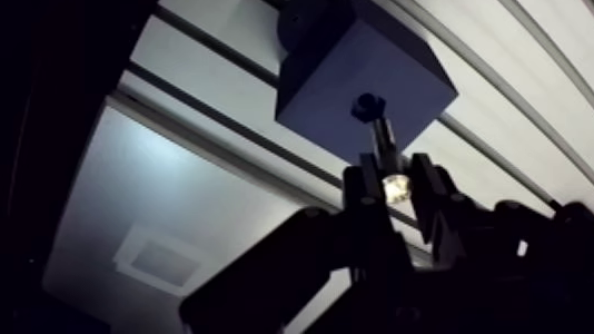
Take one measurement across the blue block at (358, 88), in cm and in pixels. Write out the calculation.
Physical size ~ 9.0 cm
Endpoints: (318, 145), (404, 26)
Size in the image = sqrt((404 - 318)**2 + (145 - 26)**2) = 147 px
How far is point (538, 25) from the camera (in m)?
0.282
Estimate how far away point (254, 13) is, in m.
0.274
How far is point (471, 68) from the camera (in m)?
0.300
